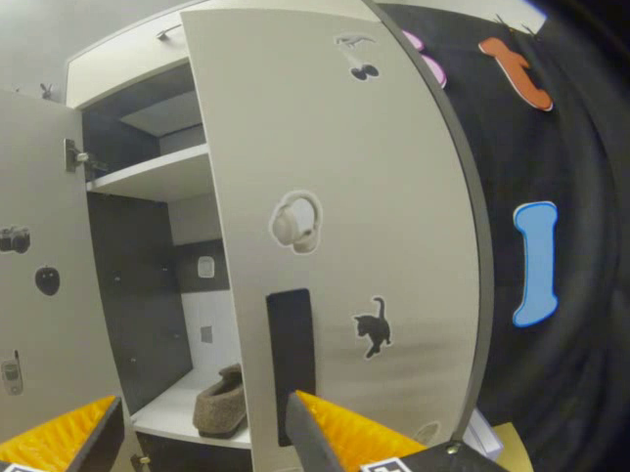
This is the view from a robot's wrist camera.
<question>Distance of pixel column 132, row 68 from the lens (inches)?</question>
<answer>Roughly 14.6 in.</answer>
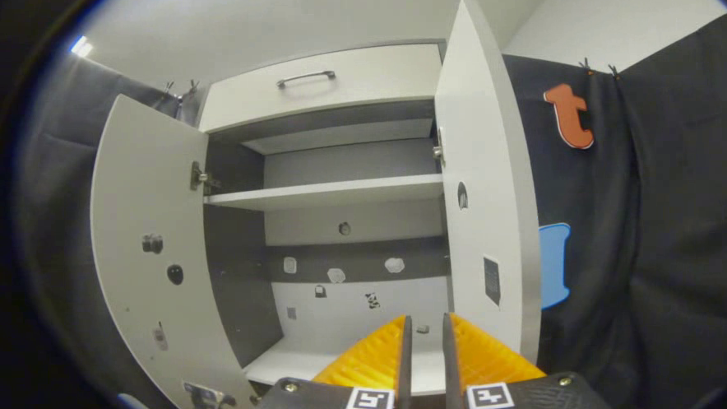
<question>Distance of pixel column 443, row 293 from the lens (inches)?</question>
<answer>Roughly 25.9 in.</answer>
